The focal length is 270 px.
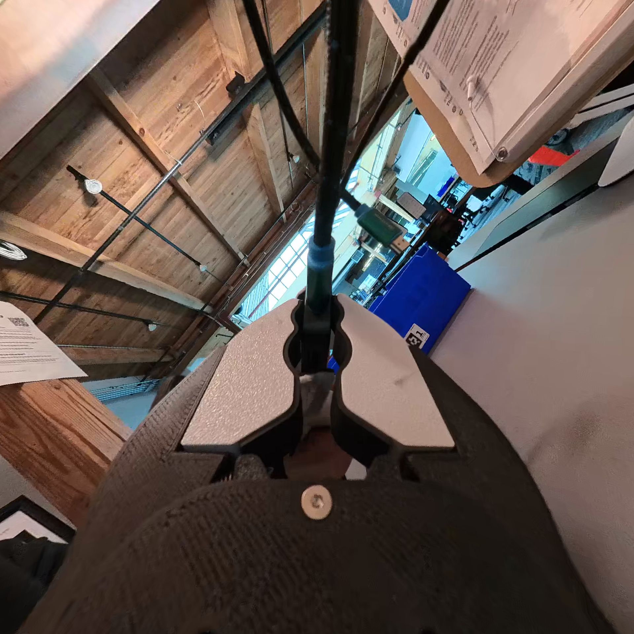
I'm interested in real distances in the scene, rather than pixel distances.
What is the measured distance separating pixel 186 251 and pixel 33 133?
221.9cm

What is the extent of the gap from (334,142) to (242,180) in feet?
15.410

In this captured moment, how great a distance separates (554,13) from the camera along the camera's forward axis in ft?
0.675

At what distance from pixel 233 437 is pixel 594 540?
14.6 centimetres

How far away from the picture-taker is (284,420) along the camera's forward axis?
0.069 meters

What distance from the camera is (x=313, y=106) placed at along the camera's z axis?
4.235 meters

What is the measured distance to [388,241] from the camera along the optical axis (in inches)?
3.69

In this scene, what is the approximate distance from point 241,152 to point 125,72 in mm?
1735

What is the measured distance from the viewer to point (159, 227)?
3400mm

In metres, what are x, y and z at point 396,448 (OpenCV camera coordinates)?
(0.019, 0.031, 0.063)

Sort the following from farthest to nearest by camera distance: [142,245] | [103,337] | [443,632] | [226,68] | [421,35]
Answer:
[103,337] > [142,245] > [226,68] > [421,35] > [443,632]

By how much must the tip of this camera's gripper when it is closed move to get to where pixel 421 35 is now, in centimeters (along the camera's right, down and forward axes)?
(6.3, -16.1, 1.6)

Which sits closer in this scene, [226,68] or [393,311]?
[393,311]

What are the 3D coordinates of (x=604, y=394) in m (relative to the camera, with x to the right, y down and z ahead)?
(0.149, 0.040, 0.138)

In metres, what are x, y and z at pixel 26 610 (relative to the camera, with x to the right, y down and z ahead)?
(-0.272, 0.275, 0.249)

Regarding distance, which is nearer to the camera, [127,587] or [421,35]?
[127,587]

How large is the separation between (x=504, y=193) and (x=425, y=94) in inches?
203.23

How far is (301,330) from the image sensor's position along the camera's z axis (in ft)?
0.392

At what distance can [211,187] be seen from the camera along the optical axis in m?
3.711

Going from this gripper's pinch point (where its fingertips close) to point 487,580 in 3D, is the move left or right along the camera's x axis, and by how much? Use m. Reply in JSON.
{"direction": "right", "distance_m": 0.026}

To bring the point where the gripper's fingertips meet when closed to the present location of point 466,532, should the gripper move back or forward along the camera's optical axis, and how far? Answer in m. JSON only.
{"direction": "back", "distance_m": 0.098}

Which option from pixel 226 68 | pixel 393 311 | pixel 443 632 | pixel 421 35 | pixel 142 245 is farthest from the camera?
pixel 142 245

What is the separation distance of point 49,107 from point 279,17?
3118 millimetres

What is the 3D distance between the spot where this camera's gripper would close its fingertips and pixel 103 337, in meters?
4.836

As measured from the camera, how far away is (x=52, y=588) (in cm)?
4.3

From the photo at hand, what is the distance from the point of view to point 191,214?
12.118 ft

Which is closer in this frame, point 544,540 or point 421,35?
point 544,540
